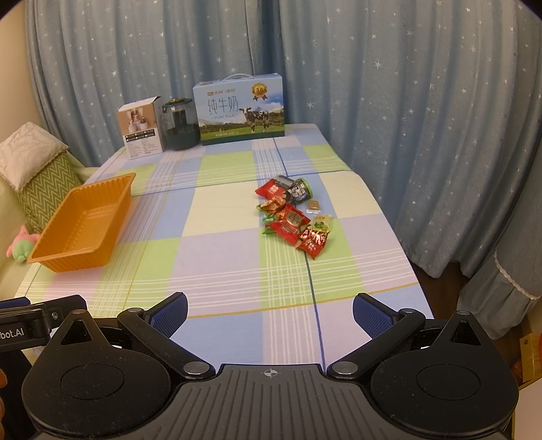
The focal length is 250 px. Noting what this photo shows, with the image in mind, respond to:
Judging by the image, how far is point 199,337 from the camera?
1.013 ft

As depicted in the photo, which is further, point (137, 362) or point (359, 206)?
point (359, 206)

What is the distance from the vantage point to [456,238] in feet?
3.305

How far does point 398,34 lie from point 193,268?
97.6 centimetres

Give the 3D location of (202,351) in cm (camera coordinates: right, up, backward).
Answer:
(-8.9, -15.1, -29.5)

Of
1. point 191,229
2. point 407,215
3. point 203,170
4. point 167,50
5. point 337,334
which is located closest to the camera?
point 337,334

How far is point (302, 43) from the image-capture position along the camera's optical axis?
72.0 centimetres

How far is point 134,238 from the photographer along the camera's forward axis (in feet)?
1.521

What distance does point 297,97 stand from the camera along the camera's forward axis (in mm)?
866

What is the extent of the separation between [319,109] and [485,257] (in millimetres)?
1185

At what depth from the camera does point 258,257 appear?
0.412m

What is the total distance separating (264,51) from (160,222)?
747mm

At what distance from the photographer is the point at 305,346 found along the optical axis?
11.55 inches

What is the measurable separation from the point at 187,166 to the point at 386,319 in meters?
0.693

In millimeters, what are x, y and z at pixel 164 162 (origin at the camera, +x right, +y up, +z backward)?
(-329, 221, -712)

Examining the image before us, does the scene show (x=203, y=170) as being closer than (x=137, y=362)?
No

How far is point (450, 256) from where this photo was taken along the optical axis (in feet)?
3.529

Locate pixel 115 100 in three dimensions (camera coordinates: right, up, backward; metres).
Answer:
(-0.796, 0.686, -0.984)

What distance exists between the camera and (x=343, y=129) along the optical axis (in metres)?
0.919

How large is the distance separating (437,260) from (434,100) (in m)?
0.814

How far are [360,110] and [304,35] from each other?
36.6 centimetres

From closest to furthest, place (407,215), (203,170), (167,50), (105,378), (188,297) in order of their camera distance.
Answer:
(105,378) < (188,297) < (203,170) < (167,50) < (407,215)

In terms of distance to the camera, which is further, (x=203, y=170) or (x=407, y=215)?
(x=407, y=215)
